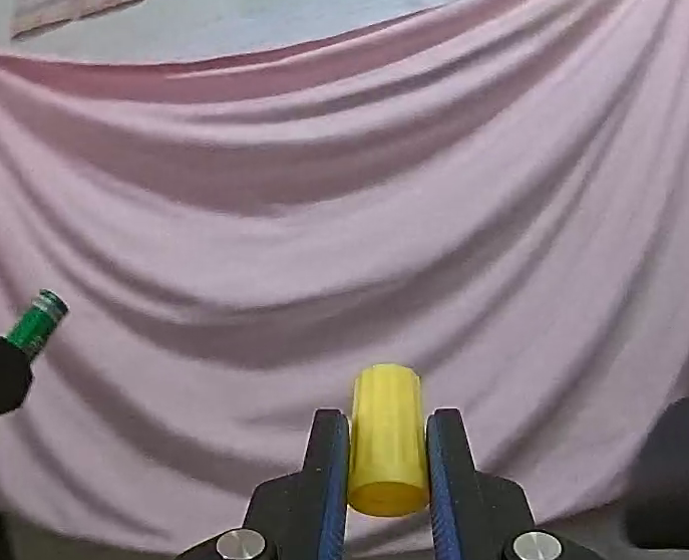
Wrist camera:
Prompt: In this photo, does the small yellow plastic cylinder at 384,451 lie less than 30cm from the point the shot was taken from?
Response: Yes.

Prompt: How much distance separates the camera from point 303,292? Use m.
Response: 1.06m.

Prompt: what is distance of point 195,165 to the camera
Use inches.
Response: 44in.

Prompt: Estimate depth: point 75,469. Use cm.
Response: 110cm.

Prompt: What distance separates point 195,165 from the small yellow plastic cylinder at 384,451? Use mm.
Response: 1080mm.

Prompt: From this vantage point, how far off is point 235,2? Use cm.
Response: 117cm.

